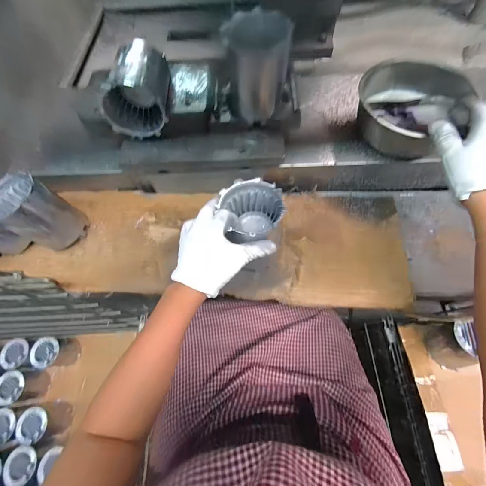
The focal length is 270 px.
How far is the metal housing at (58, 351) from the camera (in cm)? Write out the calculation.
Edge pixels: (29, 356), (81, 347)
Real size ≈ 17.2 cm
Size in the image = √((81 − 29)² + (356 − 347)²) = 53 px
Distance = focal length × real size / size in the image = 270 × 17.2 / 53 = 87.6 cm
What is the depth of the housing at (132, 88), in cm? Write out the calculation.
Edge pixels: (137, 38), (137, 138)
Real size ≈ 16.3 cm
Size in the image = 138 − 38 = 100 px
Distance = focal length × real size / size in the image = 270 × 16.3 / 100 = 44.0 cm
